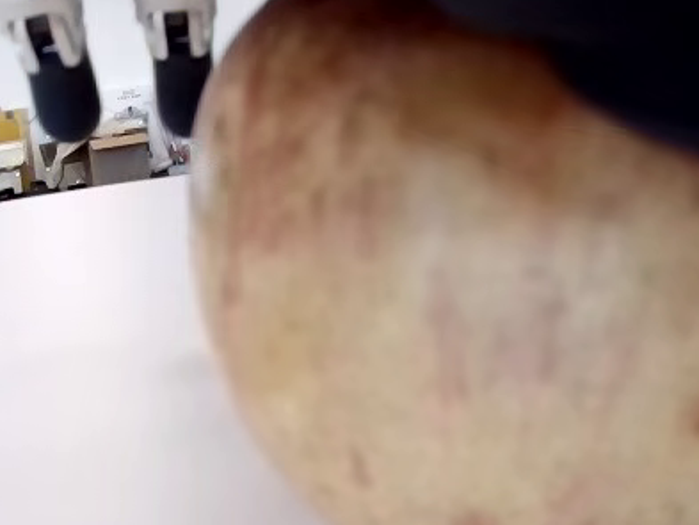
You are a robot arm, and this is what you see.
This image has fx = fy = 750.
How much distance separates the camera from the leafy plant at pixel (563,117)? not visible
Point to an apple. (497,290)
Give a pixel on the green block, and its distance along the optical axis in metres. not visible
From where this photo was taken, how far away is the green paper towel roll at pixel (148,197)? not in view
